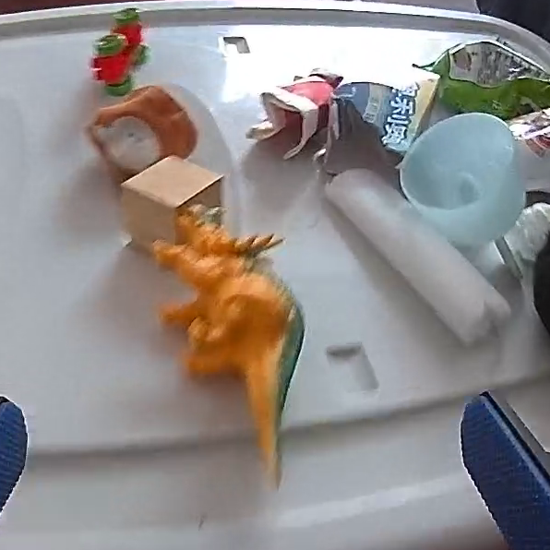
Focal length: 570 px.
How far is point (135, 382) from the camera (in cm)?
22.2
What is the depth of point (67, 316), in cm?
24.2
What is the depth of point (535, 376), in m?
0.234
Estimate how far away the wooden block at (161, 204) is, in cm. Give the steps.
Physical span: about 5.1 cm
Endpoints: (125, 225), (217, 173)
Apparent span = sqrt((217 - 125)^2 + (225 - 173)^2) = 106 px
Distance from the camera = focal length * physical span / apparent span = 570 * 5.1 / 106 = 27.4 cm
